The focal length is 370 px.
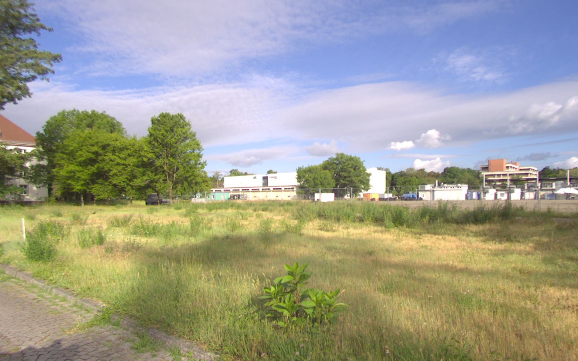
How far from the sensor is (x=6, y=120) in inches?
2993

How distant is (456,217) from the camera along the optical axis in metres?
14.3

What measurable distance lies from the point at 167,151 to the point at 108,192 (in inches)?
603

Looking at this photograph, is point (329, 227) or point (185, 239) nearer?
point (185, 239)

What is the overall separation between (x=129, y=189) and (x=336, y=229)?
143 ft

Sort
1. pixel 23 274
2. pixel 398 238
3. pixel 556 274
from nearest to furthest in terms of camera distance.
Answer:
pixel 556 274
pixel 23 274
pixel 398 238

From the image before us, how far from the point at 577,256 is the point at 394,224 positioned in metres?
6.25

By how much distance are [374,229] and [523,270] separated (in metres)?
7.98

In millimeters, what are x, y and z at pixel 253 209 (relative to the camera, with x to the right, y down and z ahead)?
(-2934, 2316, 30494)

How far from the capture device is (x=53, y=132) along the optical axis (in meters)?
68.1

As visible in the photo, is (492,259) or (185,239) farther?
(185,239)

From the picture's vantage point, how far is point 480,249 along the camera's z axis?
9.52m

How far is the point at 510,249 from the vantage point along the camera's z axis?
958 centimetres

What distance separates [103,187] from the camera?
54.3m

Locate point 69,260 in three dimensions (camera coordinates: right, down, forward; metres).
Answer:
(-4.43, 1.57, 7.48)

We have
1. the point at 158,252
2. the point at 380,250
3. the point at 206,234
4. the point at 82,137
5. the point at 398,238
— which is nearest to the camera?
the point at 158,252

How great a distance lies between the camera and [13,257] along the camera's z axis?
9.10 metres

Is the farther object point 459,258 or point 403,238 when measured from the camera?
point 403,238

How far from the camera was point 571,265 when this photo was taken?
6.97 meters

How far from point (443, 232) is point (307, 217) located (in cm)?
700

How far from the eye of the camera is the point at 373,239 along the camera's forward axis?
40.1ft

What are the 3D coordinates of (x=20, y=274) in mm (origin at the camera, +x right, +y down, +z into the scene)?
(-5398, 1843, 7430)

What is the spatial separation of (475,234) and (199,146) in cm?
3878
